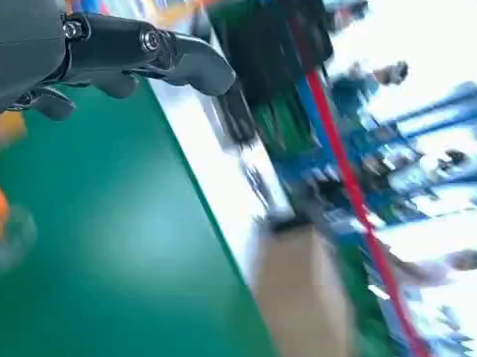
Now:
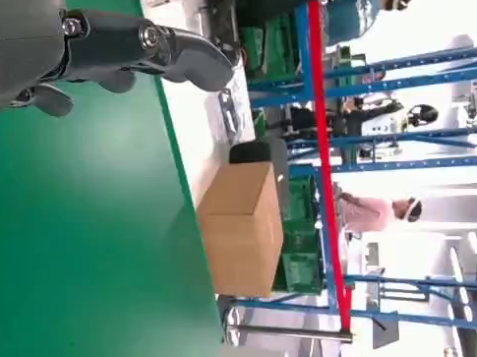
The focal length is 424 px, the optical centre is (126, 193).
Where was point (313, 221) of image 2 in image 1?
[370, 287]
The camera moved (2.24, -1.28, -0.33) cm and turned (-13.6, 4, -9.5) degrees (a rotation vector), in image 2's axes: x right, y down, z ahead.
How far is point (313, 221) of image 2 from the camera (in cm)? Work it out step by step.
Match in image 1: (370, 287)
Lens distortion: small
With the camera's turn undone = (370, 287) rotated by (13.6, -4, 9.5) degrees = (316, 218)
Disparity in x = 316 - 313 = 3 px, too small to triangulate
Depth by eye ≈ 254.8 cm
